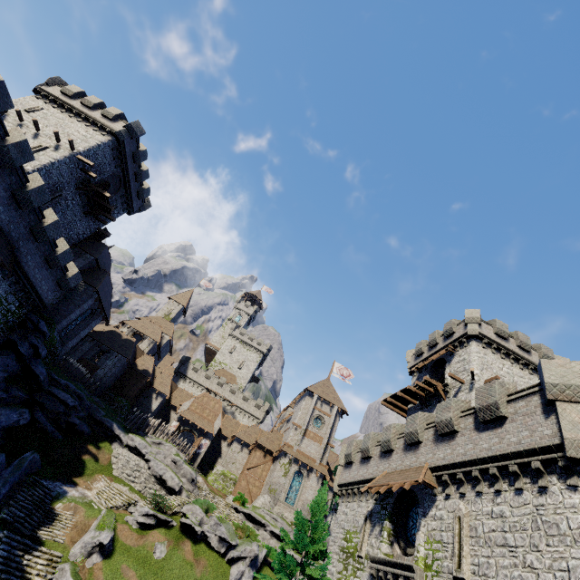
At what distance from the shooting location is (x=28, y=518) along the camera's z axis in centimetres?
1939

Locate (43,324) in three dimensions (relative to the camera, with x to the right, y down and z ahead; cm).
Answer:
(-2124, 300, 2494)

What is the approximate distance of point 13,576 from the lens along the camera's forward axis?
16.0m

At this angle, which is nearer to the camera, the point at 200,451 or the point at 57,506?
the point at 57,506

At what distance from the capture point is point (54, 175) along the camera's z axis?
26.2m

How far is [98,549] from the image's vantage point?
19.7m

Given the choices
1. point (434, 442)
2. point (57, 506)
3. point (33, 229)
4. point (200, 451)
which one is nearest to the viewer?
point (434, 442)

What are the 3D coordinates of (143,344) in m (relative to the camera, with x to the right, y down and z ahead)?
(-23.17, 8.68, 45.91)

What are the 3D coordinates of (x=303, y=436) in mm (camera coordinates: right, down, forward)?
(1786, 19888, 39406)

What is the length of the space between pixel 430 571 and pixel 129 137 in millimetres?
41269

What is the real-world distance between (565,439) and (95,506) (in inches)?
1217

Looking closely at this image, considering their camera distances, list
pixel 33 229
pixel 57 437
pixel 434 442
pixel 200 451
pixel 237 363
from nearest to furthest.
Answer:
pixel 434 442, pixel 33 229, pixel 57 437, pixel 200 451, pixel 237 363

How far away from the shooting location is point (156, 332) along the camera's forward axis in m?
48.6

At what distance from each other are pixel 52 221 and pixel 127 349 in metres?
23.1

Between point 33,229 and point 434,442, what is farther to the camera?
point 33,229

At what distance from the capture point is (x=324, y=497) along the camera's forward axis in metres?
20.1

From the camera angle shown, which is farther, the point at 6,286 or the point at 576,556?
the point at 6,286

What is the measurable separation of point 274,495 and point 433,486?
84.0ft

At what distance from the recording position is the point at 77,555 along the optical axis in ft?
62.3

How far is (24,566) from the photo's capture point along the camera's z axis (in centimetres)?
1686

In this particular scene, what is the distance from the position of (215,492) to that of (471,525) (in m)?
32.7

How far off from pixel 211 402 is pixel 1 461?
2563 cm

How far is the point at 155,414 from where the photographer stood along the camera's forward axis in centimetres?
4300
